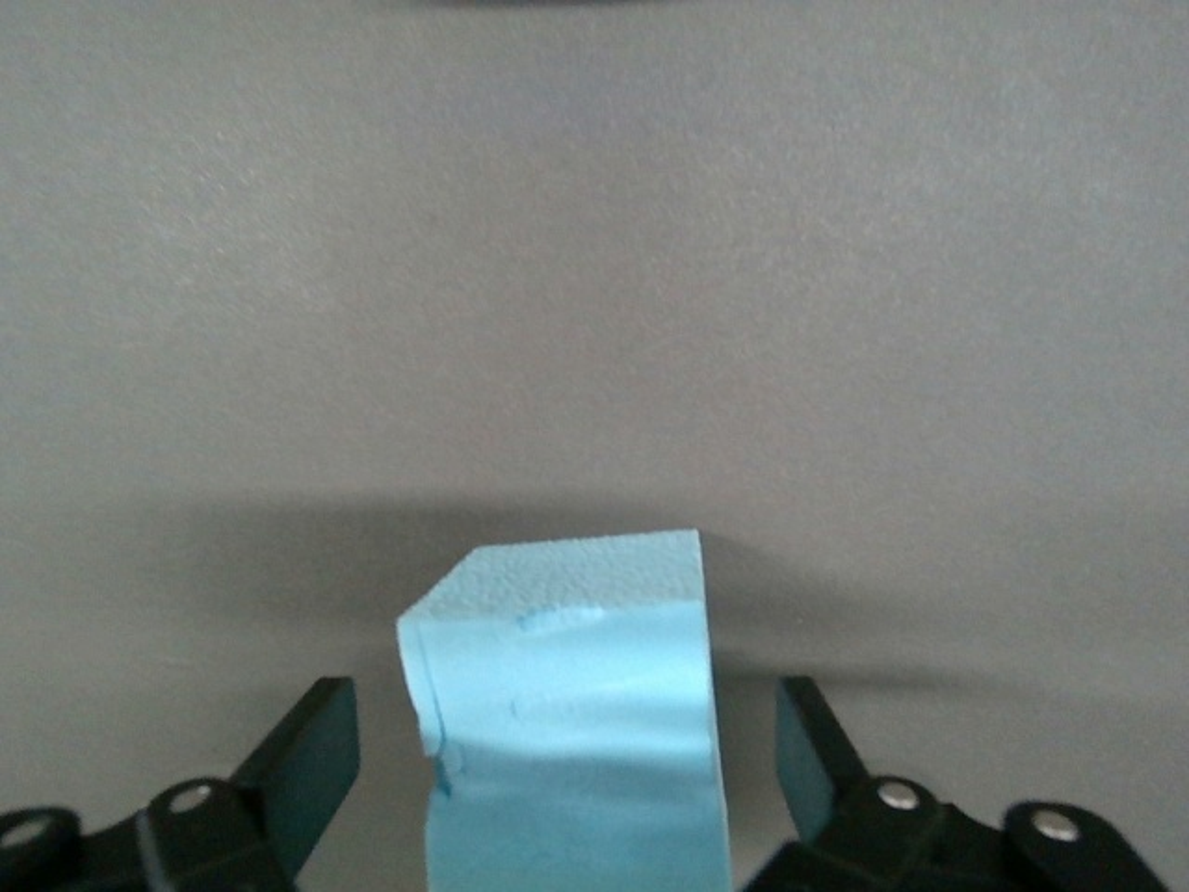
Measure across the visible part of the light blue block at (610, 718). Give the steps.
Actual span ≈ 5.3 cm
Edge pixels: (423, 737), (713, 708)
Span in the image = √((713 − 423)² + (737 − 708)²) = 291 px
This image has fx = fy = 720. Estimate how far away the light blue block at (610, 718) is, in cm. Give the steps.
Distance from the camera = focal length × actual span ÷ span in the image = 720 × 5.3 ÷ 291 = 13.1 cm
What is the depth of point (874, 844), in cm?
9.4
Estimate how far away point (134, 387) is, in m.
0.199
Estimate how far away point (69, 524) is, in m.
0.205
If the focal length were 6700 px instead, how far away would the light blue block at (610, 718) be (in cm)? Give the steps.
Distance from the camera = focal length × actual span ÷ span in the image = 6700 × 5.3 ÷ 291 = 122.0 cm
